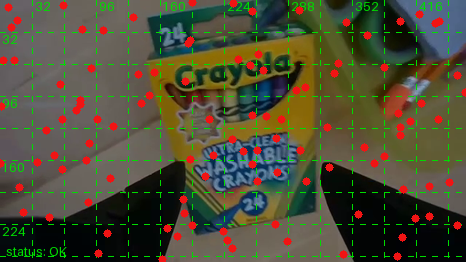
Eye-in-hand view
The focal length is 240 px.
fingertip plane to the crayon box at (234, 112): 0.8 cm.
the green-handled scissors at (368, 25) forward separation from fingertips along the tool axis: 3.1 cm.
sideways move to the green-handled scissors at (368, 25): 5.6 cm to the right.
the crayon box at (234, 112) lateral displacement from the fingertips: 1.0 cm to the left.
